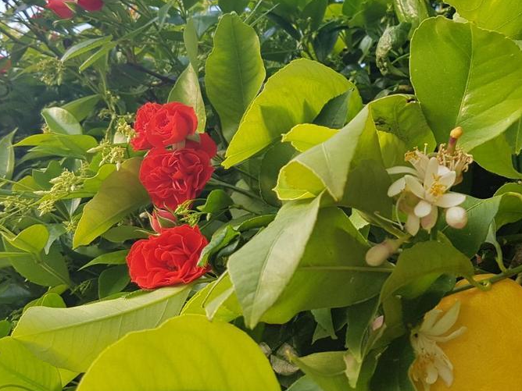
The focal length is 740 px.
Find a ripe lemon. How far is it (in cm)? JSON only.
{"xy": [488, 363], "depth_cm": 30.6}
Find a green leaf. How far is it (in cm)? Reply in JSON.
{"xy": [187, 380], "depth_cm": 27.5}
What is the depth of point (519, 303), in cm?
31.9
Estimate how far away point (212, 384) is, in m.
0.279
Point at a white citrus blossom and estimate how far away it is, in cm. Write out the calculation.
Location: (430, 347)
Edges: (423, 389), (456, 300)
Apparent span = sqrt((456 - 423)^2 + (389 - 300)^2) = 95 px
Real span ≈ 3.9 cm
Depth = focal length * real span / apparent span = 740 * 3.9 / 95 = 30.4 cm
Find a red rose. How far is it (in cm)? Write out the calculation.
Location: (167, 257)
Edges: (130, 271), (207, 243)
Apparent span = sqrt((207 - 130)^2 + (271 - 243)^2) = 82 px
Real span ≈ 4.4 cm
Depth = focal length * real span / apparent span = 740 * 4.4 / 82 = 39.7 cm
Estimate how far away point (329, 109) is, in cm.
37.5
